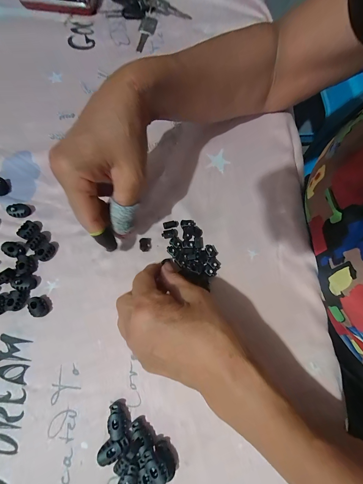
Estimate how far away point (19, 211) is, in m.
0.25
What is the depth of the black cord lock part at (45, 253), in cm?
24.5
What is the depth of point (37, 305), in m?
0.22
